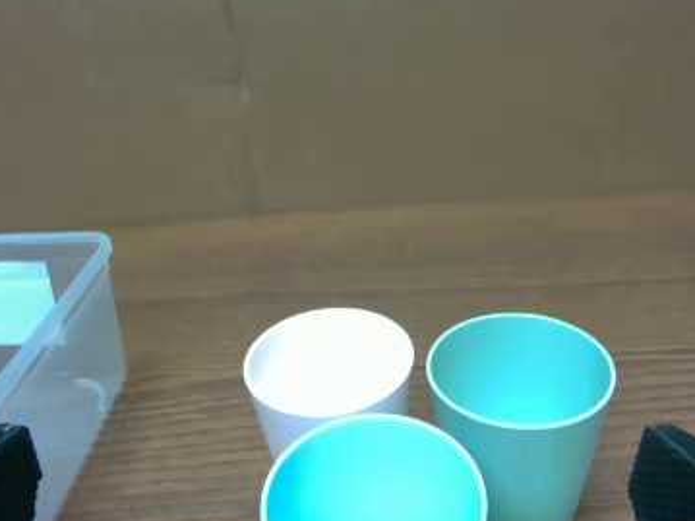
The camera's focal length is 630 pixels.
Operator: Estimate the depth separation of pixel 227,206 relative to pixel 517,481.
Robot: ~37.5 cm
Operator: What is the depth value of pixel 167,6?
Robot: ~54.1 cm
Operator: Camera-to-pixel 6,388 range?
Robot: ~27.1 cm
